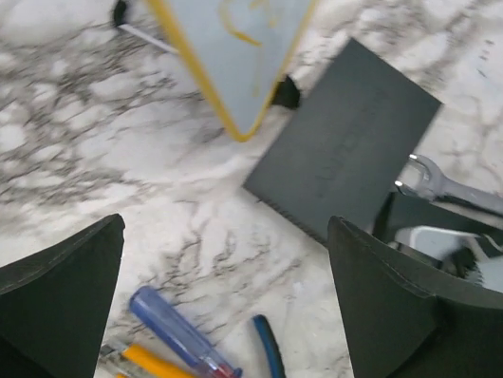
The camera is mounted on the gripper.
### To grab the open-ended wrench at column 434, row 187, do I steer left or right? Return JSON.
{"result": "right"}

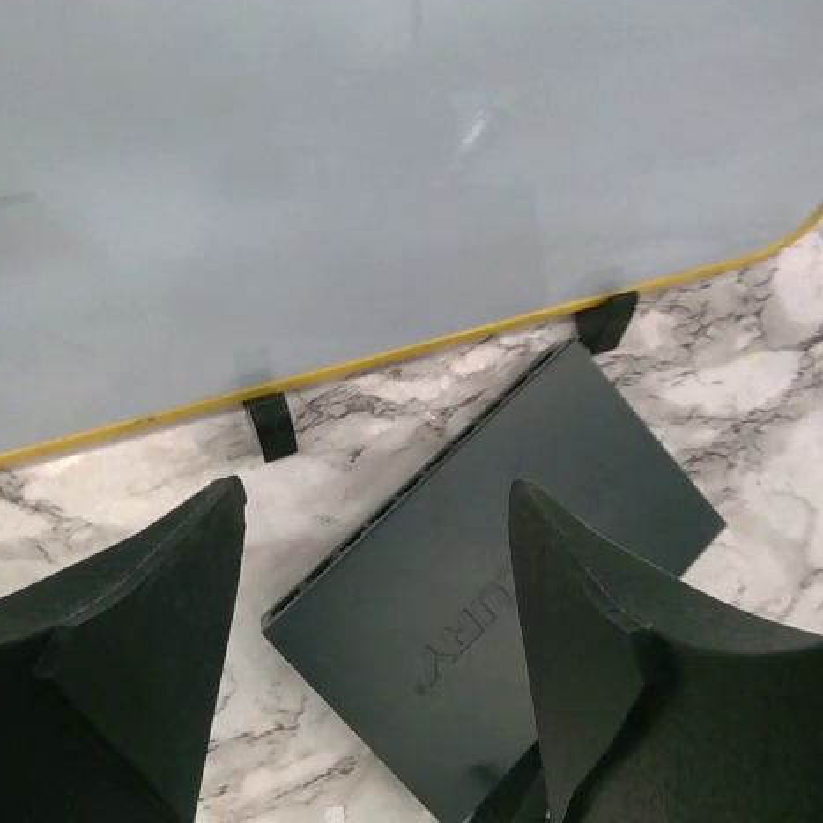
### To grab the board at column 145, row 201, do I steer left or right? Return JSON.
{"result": "left"}

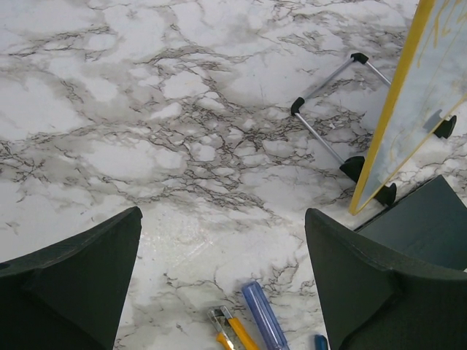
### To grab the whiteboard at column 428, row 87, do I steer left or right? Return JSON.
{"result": "right"}

